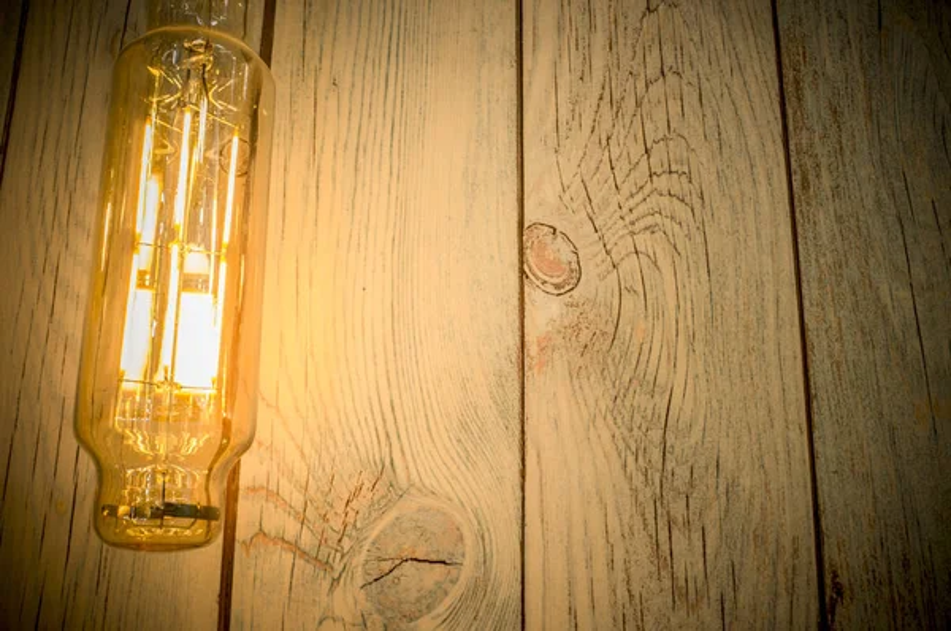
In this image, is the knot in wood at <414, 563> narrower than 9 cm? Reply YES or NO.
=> YES.
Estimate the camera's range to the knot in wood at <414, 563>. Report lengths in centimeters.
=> 34.9 cm.
